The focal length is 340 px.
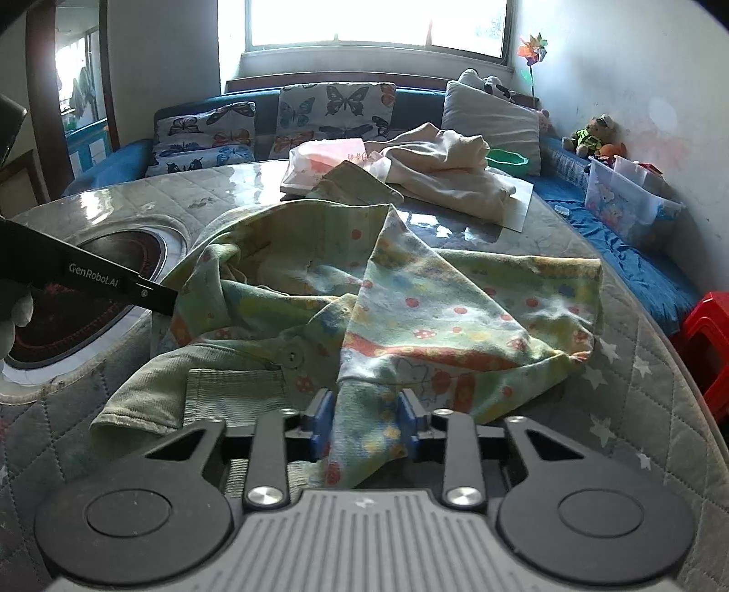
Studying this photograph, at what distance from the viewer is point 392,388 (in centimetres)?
17.1

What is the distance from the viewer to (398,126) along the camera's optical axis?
1.687 metres

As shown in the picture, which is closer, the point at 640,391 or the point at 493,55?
the point at 640,391

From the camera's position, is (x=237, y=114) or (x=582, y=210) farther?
(x=237, y=114)

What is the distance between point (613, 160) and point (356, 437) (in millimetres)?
1750

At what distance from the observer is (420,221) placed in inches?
14.47

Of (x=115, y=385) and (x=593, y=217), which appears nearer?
(x=115, y=385)

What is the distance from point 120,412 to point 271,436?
4.82 inches

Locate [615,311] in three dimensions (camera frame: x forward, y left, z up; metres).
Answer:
(0.265, -0.246, 0.004)

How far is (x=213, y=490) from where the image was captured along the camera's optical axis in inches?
2.14

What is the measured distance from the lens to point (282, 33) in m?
1.910

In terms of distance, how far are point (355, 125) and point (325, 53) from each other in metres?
1.013

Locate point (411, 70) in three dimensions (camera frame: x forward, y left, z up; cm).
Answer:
(204.2, -35.8, 184.3)

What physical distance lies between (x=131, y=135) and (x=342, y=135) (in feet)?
4.691

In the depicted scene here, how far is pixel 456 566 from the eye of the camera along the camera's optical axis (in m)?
0.039

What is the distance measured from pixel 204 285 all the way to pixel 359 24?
2.828m

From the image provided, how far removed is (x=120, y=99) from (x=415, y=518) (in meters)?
2.553

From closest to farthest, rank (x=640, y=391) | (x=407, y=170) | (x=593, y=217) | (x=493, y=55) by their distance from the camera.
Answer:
(x=640, y=391), (x=407, y=170), (x=593, y=217), (x=493, y=55)

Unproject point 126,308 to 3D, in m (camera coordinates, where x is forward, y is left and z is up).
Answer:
(0.254, 0.217, 0.006)

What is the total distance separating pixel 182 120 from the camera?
1463 millimetres

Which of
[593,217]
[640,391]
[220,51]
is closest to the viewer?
[640,391]

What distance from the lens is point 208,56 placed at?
1.410 metres

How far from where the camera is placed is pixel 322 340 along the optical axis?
7.78 inches
